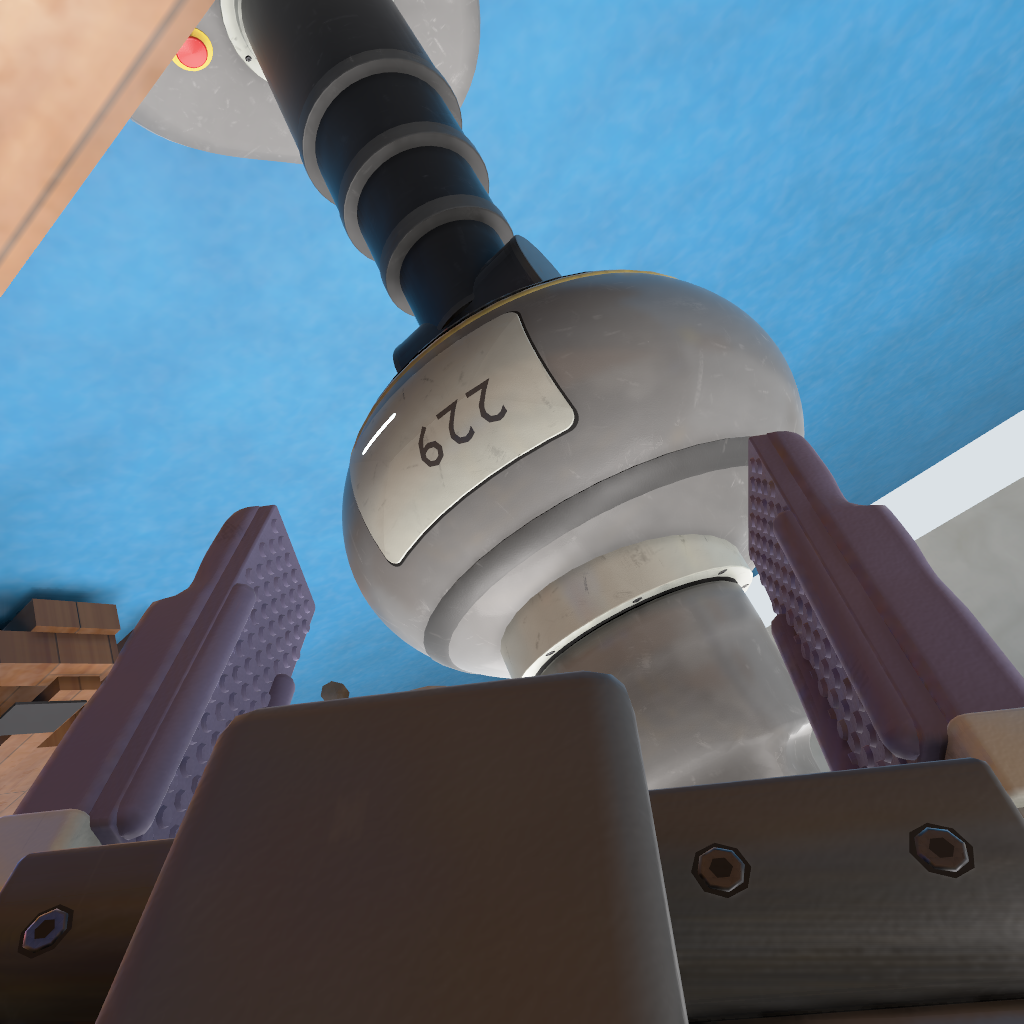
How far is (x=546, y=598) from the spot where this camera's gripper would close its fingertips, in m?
0.27

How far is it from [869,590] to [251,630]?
0.335ft

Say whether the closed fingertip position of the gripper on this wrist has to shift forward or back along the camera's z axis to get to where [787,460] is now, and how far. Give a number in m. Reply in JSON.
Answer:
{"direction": "back", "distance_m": 0.023}

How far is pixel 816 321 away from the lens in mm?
2528

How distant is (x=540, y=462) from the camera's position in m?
0.40

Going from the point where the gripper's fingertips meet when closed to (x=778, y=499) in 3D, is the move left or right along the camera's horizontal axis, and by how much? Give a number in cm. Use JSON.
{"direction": "right", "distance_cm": 4.5}

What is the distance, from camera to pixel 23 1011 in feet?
0.21

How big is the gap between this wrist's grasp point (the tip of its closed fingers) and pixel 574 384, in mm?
251

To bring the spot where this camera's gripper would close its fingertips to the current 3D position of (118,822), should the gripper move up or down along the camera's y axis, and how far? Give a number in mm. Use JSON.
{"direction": "down", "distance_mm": 35}

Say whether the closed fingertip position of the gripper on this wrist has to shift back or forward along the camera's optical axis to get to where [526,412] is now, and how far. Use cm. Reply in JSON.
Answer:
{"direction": "forward", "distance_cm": 23.7}

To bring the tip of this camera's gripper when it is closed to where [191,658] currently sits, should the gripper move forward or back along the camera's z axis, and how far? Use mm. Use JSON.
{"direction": "back", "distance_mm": 42}

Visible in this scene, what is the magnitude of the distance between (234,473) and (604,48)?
1286 mm

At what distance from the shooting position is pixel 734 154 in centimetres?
172.6

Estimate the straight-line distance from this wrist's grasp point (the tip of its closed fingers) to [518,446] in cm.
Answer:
24.1

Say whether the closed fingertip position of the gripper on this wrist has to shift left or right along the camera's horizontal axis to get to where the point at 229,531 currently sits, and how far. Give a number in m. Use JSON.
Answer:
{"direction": "left", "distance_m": 0.056}

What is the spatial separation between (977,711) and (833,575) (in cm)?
2.8

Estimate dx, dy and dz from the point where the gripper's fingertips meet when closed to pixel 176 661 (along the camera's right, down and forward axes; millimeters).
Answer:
(-52, 20, -42)

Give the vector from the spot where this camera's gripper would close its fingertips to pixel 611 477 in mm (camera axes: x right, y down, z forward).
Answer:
(52, -21, 241)

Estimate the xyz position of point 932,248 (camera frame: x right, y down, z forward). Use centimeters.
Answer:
(135.8, -85.1, 244.1)

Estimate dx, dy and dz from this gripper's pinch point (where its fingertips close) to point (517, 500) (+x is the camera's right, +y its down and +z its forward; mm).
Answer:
(2, -9, 244)
